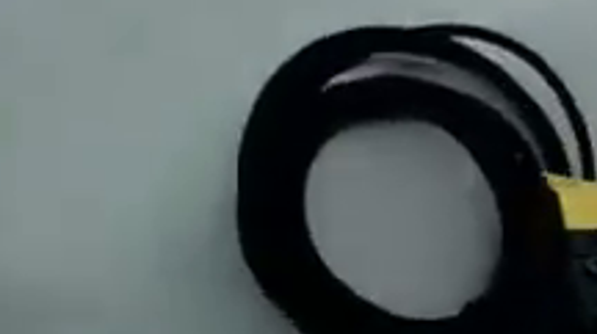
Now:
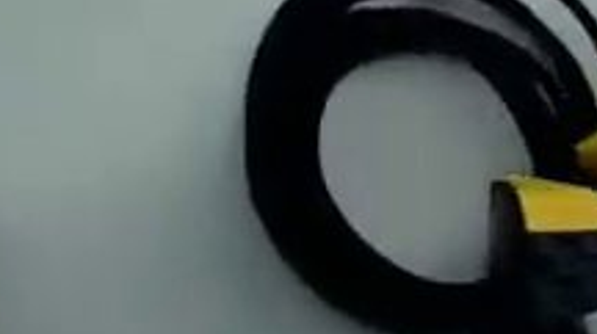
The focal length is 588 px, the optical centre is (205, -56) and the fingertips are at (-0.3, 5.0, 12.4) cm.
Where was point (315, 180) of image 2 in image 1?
[303, 239]
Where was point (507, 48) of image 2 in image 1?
[484, 111]
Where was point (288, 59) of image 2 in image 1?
[278, 127]
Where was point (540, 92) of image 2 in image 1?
[514, 153]
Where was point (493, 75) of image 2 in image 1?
[469, 140]
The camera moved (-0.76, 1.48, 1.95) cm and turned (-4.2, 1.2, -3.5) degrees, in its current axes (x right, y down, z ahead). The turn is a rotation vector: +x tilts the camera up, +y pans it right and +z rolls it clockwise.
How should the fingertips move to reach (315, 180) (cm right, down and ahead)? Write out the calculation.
Same point in image 1: (303, 239)
Lens distortion: significant, but it mostly cancels in the depth
With the camera's turn undone = (303, 239) rotated by (4.2, -1.2, 3.5) degrees = (271, 191)
Disparity in x = 271 - 315 = -44 px
Pixels from centre = 271 - 205 = 66 px
Depth = (focal length * move right - pixels from centre * move ahead) / disparity = (588 * (-0.76) - 66 * 1.95) / (-44) = (-446.88 - 128.7) / (-44) = -575.58 / (-44) = 13.1 cm
Right of the camera ≈ 2.6 cm
Down from the camera ≈ 5.6 cm
From the fingertips = (right, down, depth) - fingertips = (2.6, 5.6, 13.1) - (-0.3, 5.0, 12.4) = (2.9, 0.6, 0.7) cm
Is that point where the fingertips would close? maybe
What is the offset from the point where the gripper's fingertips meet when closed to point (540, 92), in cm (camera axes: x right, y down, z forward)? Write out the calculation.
Same point in image 1: (514, 153)
Lens distortion: too large to triangulate
Depth ≈ 14.6 cm
Right of the camera ≈ 9.6 cm
Down from the camera ≈ 4.3 cm
From the fingertips = (right, down, depth) - fingertips = (9.6, 4.3, 14.6) - (-0.3, 5.0, 12.4) = (9.9, -0.7, 2.2) cm
Is that point where the fingertips would close? no
